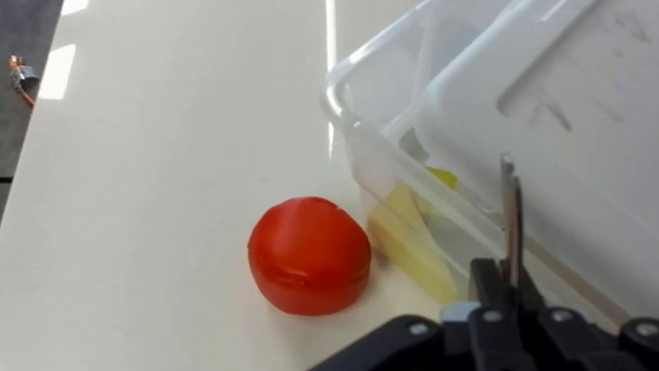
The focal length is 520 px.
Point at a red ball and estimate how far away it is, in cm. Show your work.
Location: (309, 256)
Edge pixels: (248, 256), (371, 256)
Span in pixels = 371 - 248 = 123 px
True span ≈ 5.7 cm
Depth = focal length × true span / span in pixels = 520 × 5.7 / 123 = 24.1 cm
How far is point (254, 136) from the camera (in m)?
0.308
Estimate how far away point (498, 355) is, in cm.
10.4
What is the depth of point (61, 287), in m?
0.252
